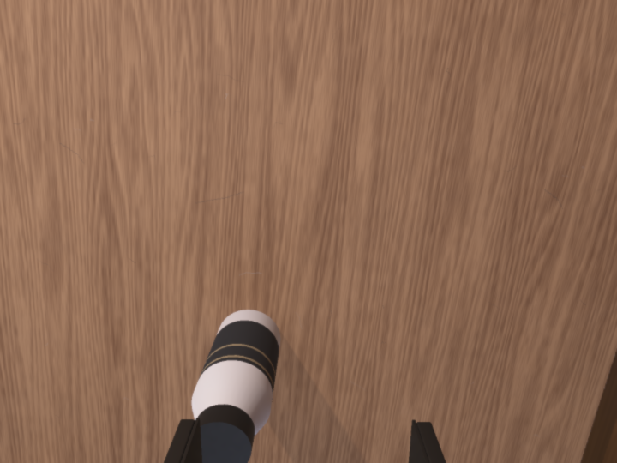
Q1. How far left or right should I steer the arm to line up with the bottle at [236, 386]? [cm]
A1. left 3.6 centimetres

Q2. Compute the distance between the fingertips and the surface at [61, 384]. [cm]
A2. ~26.4 centimetres

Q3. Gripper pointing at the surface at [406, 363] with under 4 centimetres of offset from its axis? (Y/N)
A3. N

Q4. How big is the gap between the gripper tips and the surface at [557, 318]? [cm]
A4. ~23.9 centimetres

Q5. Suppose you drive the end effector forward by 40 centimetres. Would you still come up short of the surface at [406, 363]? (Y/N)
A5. N

